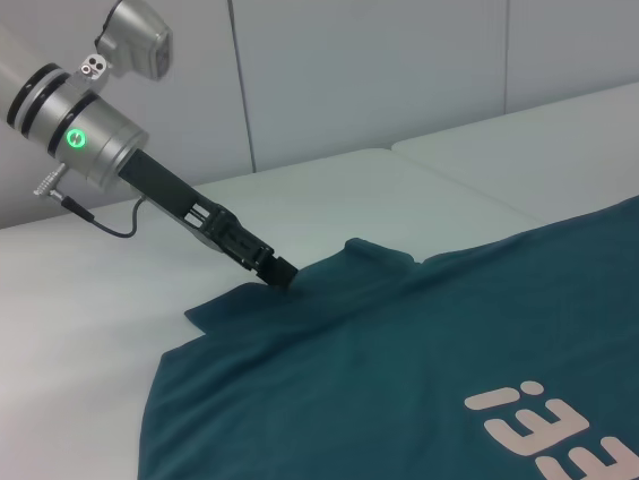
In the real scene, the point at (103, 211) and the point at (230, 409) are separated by 44.1 cm, point to point.
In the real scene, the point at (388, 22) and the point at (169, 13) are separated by 28.2 cm, point to point.
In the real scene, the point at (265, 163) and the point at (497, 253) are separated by 39.4 cm, point to point.
